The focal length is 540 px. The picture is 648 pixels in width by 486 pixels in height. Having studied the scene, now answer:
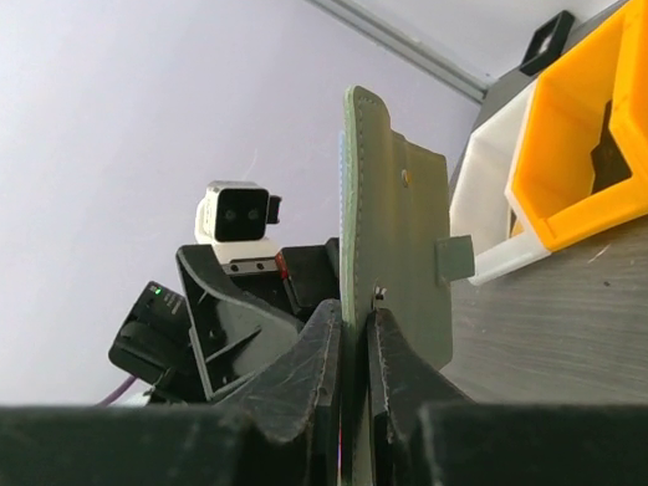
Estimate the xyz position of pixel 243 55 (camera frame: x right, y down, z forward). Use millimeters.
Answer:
(-129, -304, 888)

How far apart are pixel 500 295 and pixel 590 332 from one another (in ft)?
0.51

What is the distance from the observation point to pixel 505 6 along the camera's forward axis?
753mm

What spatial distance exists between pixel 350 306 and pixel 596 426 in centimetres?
9.4

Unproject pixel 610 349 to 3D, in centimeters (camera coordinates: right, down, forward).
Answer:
(21.1, 7.9, 37.7)

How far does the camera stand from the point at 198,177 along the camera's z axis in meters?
0.87

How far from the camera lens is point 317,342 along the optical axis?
10.9cm

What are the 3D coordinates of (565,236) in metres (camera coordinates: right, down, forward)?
(0.203, -0.005, 0.437)

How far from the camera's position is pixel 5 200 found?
80.8 cm

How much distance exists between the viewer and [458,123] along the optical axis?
962 mm

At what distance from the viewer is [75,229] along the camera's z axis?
2.707ft

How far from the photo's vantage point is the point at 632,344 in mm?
360

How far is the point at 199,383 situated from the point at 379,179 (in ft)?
1.12

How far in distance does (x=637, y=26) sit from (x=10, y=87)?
2.665ft

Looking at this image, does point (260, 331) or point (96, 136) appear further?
point (96, 136)

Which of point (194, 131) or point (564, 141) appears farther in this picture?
point (194, 131)

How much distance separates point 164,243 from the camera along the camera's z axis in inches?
33.49

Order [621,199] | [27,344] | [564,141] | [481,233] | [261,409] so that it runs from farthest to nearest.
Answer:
[27,344] → [481,233] → [564,141] → [621,199] → [261,409]

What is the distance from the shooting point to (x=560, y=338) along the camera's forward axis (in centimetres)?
43.5

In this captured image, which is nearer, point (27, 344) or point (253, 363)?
point (253, 363)

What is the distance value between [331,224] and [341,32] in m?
0.33

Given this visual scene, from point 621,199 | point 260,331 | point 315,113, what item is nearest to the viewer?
point 260,331

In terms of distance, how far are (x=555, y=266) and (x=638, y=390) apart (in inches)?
6.64
